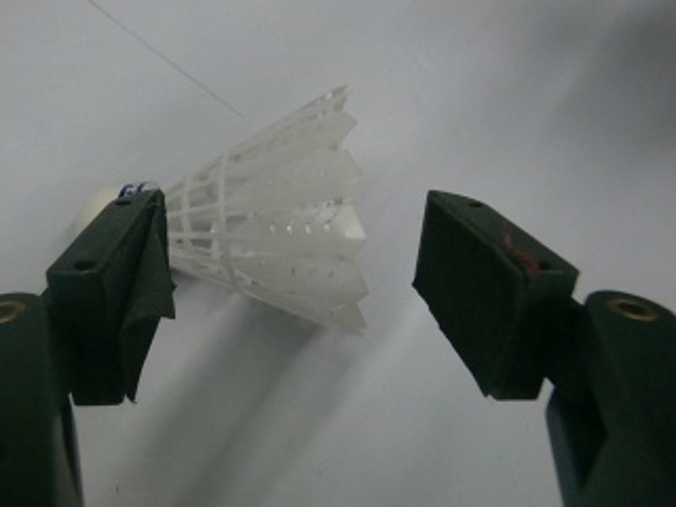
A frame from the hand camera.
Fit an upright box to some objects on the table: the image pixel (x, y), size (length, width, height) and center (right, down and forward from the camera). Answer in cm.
white plastic shuttlecock: [273, 220]; [5.3, 4.3, 5.7]; [-2.2, -0.5, 11.7] cm

